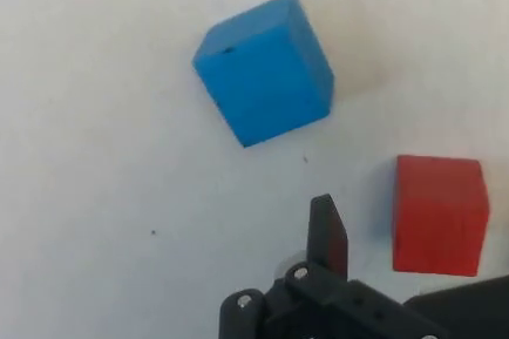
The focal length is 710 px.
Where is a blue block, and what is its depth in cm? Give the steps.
Location: (264, 68)
Edge pixels: (238, 14), (290, 130)
Size in pixels = sqrt((290 - 238)^2 + (130 - 14)^2) = 127 px
True size ≈ 6.5 cm
Distance = focal length * true size / size in pixels = 710 * 6.5 / 127 = 36.3 cm
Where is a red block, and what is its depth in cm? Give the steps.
Location: (441, 212)
Edge pixels: (437, 274), (444, 157)
Size in pixels = sqrt((444 - 437)^2 + (274 - 157)^2) = 117 px
True size ≈ 6.8 cm
Distance = focal length * true size / size in pixels = 710 * 6.8 / 117 = 41.3 cm
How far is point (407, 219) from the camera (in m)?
0.38
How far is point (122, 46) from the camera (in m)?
0.38
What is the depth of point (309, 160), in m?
0.42
